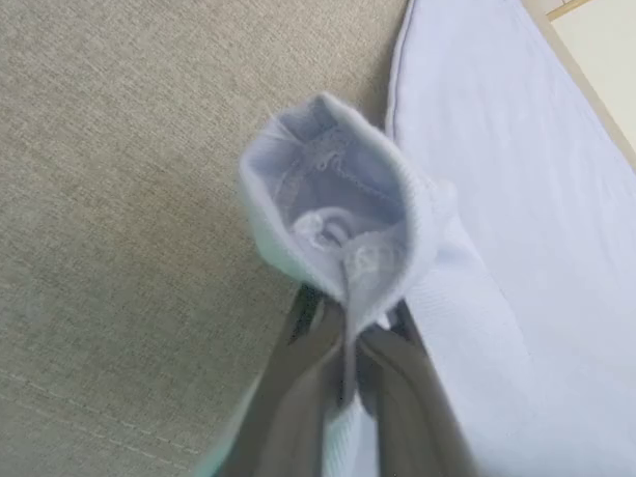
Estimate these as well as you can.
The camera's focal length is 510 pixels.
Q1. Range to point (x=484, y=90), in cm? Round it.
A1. About 32 cm.

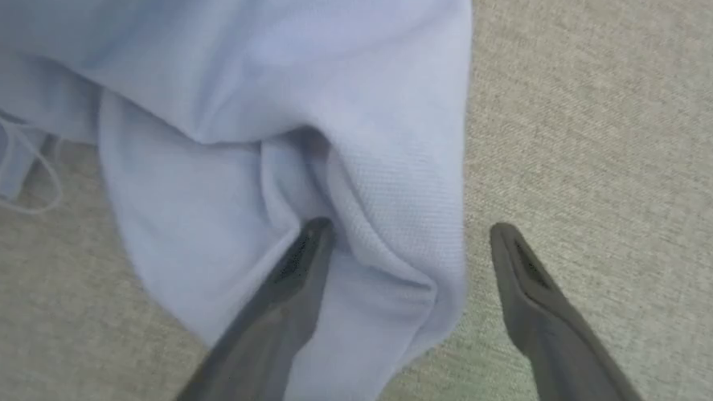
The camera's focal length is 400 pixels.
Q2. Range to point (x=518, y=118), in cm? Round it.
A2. About 11 cm.

